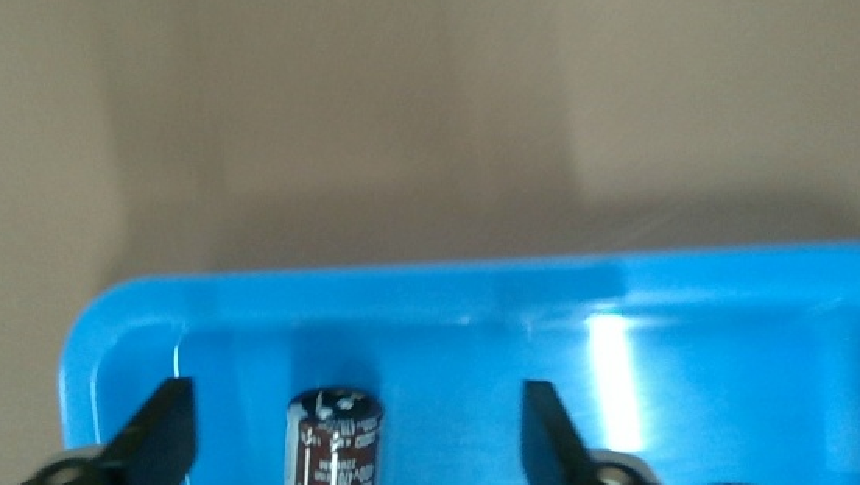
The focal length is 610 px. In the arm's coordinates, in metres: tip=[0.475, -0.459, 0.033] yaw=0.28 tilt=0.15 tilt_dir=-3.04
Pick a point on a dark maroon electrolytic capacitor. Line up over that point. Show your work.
Dark maroon electrolytic capacitor: at (334, 471)
Spot straight below the gripper: (380, 372)
Error right in the picture ~ -0.011 m
Error up in the picture ~ -0.025 m
Picture right, in the arm's axes = (cos(yaw), sin(yaw)) = (cos(0.28), sin(0.28)) = (0.961, 0.276)
Picture up, in the arm's axes = (-sin(yaw), cos(yaw)) = (-0.276, 0.961)
Move = error right * picture right + error up * picture up = -0.011 * (0.961, 0.276) + (-0.025) * (-0.276, 0.961) = (-0.004, -0.027) m
Target = tip + move = (0.475, -0.459) + (-0.004, -0.027) = (0.471, -0.486) m
Distance to move = sqrt((-0.004)**2 + (-0.027)**2) = 0.027 m
Already lined up (within 0.02 m)? 0.027 >= 0.02, so no
